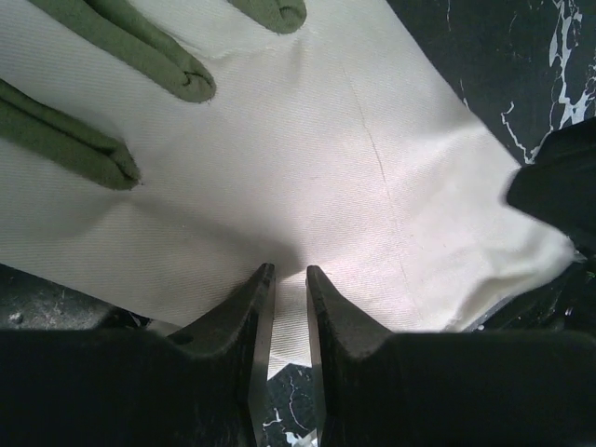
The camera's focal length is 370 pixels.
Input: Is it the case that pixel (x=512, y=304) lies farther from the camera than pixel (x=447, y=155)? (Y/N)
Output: Y.
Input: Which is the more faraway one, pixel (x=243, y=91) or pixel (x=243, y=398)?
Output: Pixel (x=243, y=91).
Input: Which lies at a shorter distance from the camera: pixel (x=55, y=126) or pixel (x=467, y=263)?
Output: Pixel (x=55, y=126).
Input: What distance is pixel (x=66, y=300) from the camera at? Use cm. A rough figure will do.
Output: 12 cm.
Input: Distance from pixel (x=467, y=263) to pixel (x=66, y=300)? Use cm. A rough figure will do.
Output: 20 cm.
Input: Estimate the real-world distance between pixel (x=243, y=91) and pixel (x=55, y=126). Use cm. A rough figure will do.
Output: 6 cm.
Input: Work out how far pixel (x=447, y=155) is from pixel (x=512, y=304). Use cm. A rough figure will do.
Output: 14 cm.
